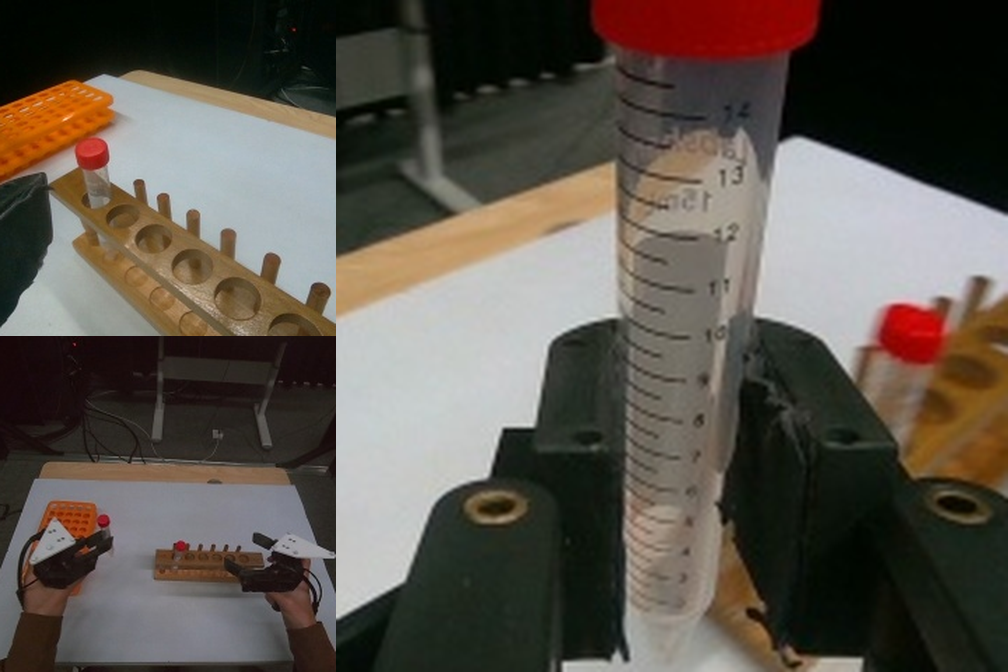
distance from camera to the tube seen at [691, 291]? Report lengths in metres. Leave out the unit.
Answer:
0.079
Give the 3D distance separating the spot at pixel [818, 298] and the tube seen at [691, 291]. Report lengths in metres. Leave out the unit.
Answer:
0.426
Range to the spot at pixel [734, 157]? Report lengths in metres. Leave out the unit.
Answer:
0.072
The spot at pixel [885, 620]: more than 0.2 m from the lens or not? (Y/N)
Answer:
N
